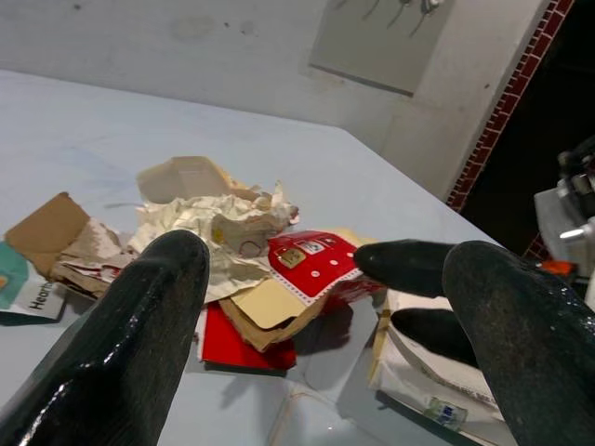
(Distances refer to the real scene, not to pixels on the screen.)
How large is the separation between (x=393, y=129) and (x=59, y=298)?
86.9 centimetres

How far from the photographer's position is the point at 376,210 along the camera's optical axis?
511mm

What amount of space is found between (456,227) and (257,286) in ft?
1.264

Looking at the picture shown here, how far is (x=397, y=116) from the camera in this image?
932mm

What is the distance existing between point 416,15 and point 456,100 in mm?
249

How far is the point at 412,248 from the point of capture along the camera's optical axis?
0.187 metres

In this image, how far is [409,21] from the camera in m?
0.833

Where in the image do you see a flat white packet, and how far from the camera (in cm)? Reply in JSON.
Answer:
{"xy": [422, 373], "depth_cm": 21.6}

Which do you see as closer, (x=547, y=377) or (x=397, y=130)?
(x=547, y=377)

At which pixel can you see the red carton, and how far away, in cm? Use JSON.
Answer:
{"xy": [312, 260], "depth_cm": 28.4}

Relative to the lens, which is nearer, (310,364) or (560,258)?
(560,258)

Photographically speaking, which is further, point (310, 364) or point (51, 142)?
point (51, 142)

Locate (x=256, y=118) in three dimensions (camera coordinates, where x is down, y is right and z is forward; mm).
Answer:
(-230, -98, 810)

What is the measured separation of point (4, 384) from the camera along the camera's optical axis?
0.563 ft

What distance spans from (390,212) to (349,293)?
0.276 meters

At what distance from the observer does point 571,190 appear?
7.66 inches

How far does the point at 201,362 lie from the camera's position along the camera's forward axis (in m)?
0.210

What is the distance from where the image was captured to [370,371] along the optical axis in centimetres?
24.5

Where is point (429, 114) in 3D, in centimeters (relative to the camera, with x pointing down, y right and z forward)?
(-28.4, 32.8, 96.2)
